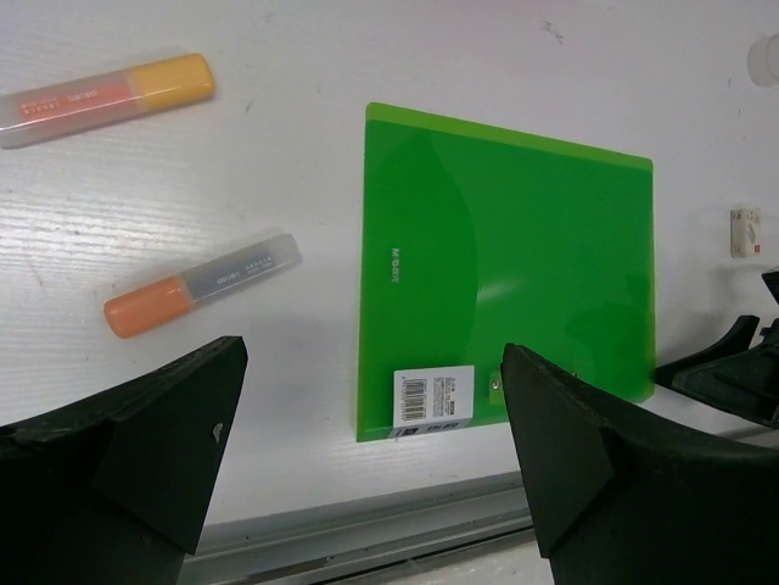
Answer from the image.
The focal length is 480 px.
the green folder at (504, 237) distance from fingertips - 27.6 centimeters
